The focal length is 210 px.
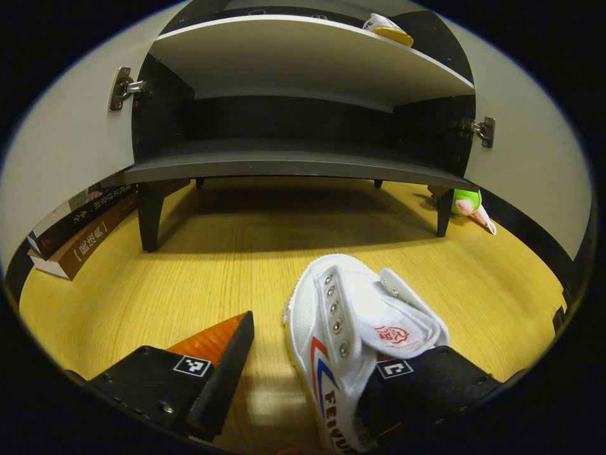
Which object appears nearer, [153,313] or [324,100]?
[153,313]

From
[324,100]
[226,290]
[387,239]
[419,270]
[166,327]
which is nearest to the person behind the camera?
[166,327]

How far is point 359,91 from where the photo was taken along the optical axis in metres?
0.29

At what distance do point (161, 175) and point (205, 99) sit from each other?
28.8 centimetres

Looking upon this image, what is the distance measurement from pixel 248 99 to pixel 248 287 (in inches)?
14.66

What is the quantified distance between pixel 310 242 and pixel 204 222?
158 mm

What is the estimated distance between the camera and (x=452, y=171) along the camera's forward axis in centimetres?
24.5

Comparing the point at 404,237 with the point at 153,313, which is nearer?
the point at 153,313

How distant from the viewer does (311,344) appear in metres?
0.11

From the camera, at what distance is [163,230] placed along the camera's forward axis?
0.24 m

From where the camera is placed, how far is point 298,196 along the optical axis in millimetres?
369

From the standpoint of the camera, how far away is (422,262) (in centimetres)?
22.9

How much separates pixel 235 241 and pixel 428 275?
0.809ft

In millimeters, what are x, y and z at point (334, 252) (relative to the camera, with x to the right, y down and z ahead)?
(38, 34, 238)

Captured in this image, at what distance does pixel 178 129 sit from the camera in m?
0.28

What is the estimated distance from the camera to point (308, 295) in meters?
0.15

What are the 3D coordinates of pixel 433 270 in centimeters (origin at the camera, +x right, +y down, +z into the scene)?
(16.8, 6.2, 21.5)

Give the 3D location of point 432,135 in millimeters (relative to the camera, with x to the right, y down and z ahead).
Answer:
(229, -186, 269)

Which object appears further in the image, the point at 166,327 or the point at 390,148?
the point at 390,148

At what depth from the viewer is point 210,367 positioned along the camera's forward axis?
0.216 feet

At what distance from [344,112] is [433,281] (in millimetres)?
383

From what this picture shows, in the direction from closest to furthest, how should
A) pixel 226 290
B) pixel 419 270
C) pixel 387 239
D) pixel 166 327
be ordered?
pixel 166 327, pixel 226 290, pixel 419 270, pixel 387 239

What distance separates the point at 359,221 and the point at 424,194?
296 mm
